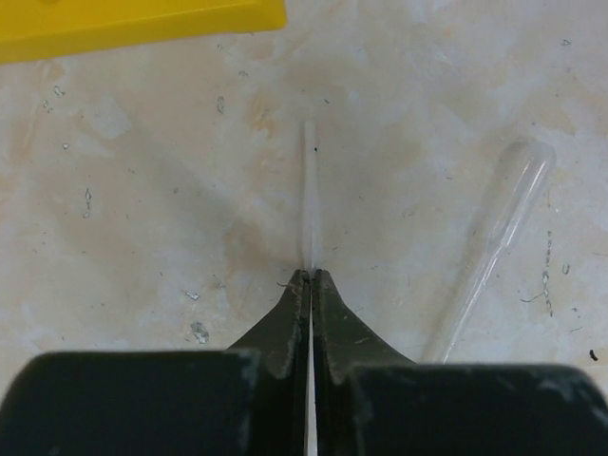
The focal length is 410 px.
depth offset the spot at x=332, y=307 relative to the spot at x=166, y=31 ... -1.3 inches
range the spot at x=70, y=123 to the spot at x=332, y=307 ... 4.6 inches
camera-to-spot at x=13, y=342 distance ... 6.5 inches
